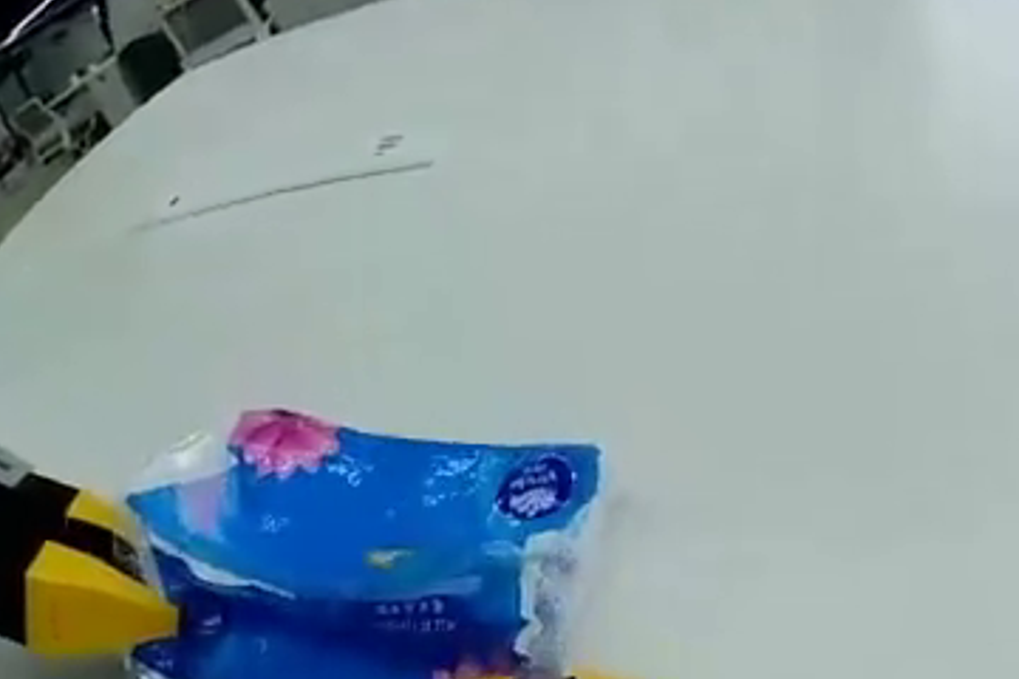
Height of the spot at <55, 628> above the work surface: 5 cm.
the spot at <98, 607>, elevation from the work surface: 4 cm.
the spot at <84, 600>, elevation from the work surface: 5 cm.
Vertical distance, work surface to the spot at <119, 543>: 3 cm.
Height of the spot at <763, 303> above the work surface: 0 cm.
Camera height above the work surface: 15 cm.
